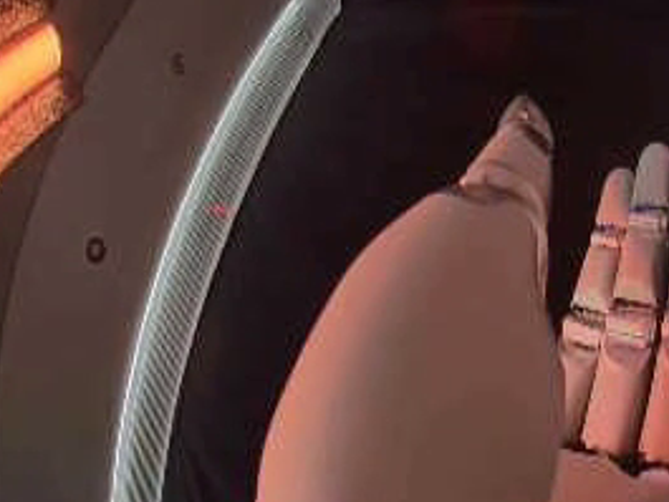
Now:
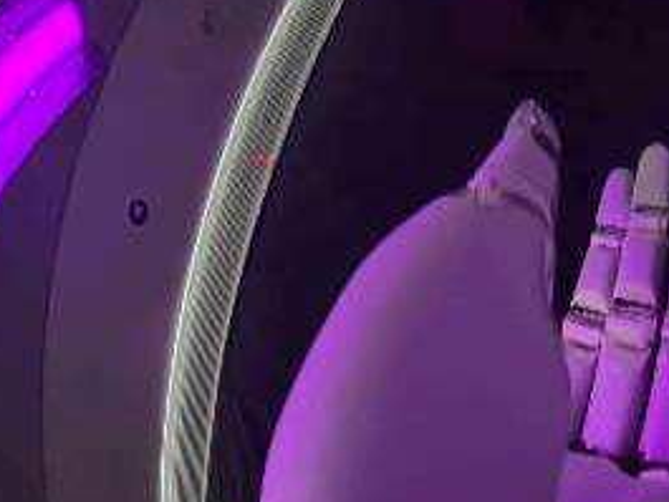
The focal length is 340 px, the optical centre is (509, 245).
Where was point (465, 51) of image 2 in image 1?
[427, 118]
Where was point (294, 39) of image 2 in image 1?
[261, 92]
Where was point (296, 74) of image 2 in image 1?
[261, 128]
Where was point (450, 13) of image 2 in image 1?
[414, 80]
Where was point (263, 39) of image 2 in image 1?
[231, 88]
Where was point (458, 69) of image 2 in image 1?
[419, 135]
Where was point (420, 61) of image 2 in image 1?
[383, 126]
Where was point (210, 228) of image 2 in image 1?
[167, 275]
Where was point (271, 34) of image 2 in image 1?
[239, 84]
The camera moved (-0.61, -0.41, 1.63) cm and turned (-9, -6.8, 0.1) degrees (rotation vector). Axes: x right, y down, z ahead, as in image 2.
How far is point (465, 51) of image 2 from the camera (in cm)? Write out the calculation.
Match in image 1: (427, 118)
Lens distortion: too large to triangulate
Depth by eye ~ 88.1 cm
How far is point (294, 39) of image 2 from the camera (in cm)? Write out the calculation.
Match in image 1: (261, 92)
Lens distortion: too large to triangulate
Depth by eye ~ 130.0 cm
